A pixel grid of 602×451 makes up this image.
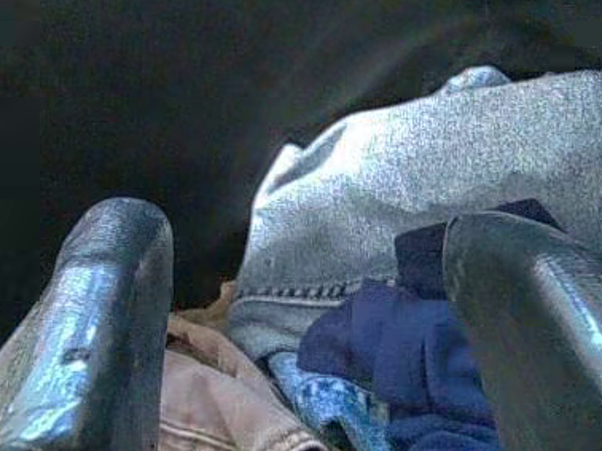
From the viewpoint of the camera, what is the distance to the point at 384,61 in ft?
0.881

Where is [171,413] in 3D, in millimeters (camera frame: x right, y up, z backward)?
(-49, -71, -247)

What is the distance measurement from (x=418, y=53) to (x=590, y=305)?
0.209 meters

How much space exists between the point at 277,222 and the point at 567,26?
144 mm

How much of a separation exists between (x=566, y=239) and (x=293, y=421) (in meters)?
0.163

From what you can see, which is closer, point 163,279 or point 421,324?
point 163,279

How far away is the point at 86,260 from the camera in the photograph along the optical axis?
0.074 m

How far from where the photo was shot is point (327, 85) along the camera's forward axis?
0.917 ft

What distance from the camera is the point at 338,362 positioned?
0.818ft

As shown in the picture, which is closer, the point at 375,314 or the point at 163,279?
the point at 163,279

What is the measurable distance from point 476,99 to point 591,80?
0.041 m

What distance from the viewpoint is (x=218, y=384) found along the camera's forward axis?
249 millimetres

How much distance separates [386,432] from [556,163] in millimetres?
117

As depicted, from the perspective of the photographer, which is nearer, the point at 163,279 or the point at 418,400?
the point at 163,279

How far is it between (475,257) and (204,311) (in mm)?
233

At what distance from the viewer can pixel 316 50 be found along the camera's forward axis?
0.840ft

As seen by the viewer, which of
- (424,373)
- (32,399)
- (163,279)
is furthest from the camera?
(424,373)

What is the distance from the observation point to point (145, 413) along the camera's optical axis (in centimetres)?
7.4

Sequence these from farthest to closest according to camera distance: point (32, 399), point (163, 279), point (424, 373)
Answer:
point (424, 373) → point (163, 279) → point (32, 399)

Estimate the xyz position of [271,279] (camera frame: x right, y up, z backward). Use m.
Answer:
(-0.014, -0.025, -0.304)

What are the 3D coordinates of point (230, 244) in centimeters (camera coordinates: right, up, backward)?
(-3.5, -0.9, -32.1)

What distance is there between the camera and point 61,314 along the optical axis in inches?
2.59

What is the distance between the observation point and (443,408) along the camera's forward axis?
0.675 feet
